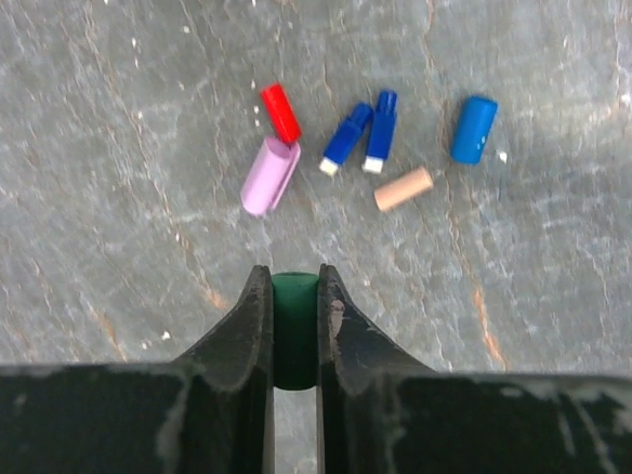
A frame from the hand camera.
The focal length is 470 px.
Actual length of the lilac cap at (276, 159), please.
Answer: 1.7 inches
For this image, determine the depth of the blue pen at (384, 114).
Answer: 9.2 inches
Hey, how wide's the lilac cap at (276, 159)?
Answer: 0.8 inches
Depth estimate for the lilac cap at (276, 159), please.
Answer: 9.6 inches
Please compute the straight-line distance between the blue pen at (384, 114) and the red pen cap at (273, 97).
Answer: 2.3 inches
